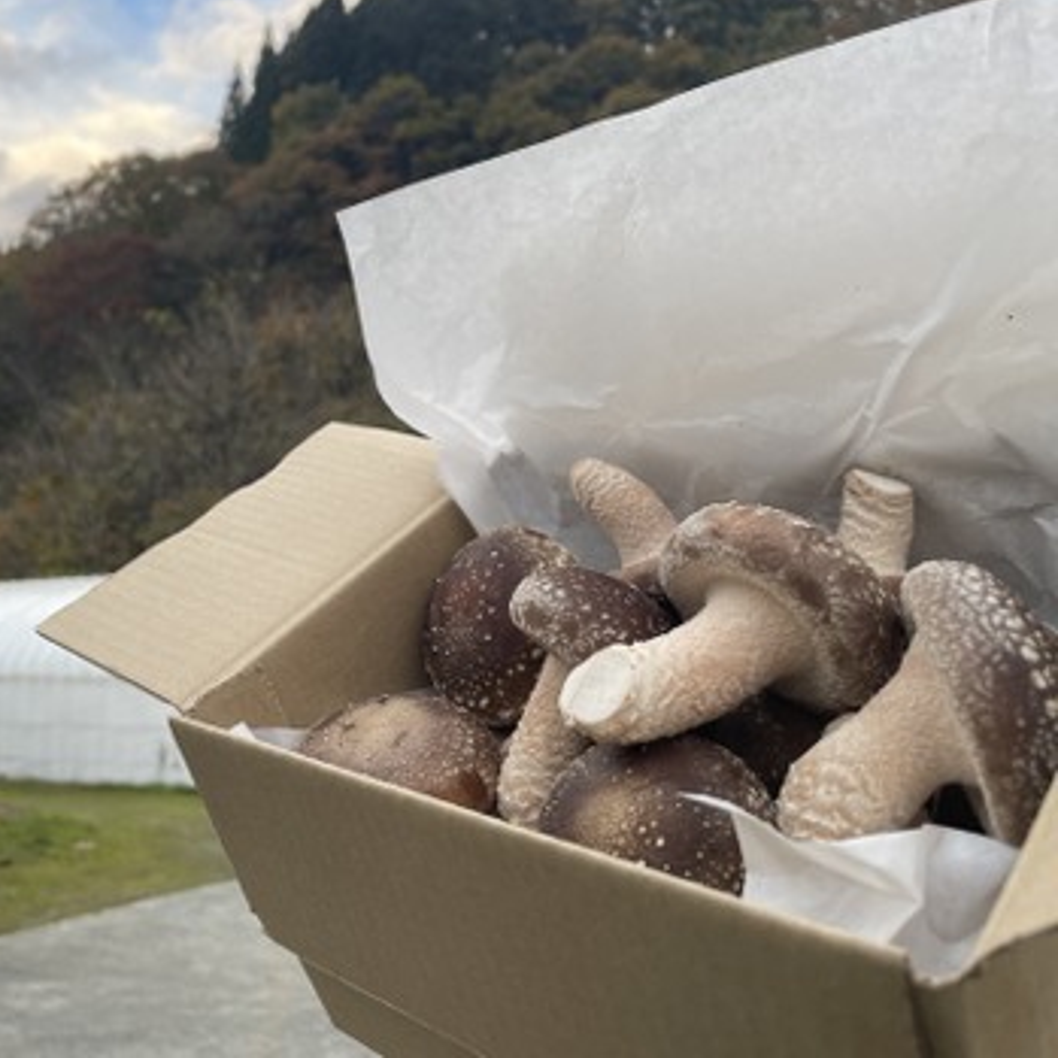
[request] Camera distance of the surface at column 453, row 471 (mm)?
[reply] The depth is 769 mm.
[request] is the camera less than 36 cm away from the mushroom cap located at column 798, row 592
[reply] nope
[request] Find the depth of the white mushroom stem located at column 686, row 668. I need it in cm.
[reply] That's 61.4 cm.
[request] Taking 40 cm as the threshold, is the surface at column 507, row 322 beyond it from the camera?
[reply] yep
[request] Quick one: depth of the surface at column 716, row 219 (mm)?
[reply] Looks like 654 mm.
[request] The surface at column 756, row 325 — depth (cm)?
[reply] 66.9 cm, roughly.
